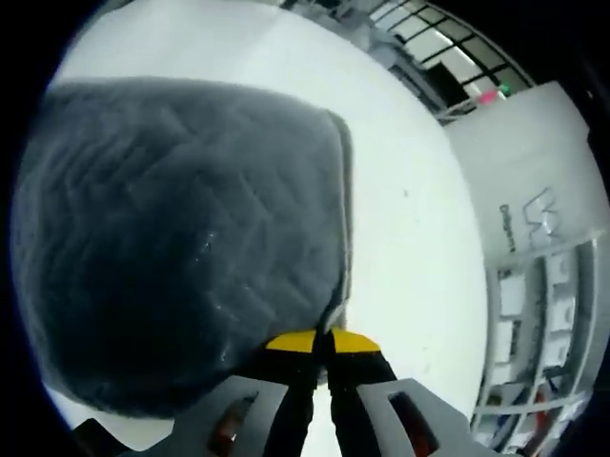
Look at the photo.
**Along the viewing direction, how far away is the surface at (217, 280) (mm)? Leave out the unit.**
81

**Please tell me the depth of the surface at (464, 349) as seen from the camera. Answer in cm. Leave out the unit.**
29.7

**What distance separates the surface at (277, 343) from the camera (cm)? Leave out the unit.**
8.4

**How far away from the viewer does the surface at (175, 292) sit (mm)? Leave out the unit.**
69

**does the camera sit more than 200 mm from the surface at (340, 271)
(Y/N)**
N.

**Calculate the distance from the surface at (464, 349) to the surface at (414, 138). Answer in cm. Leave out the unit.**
45.1

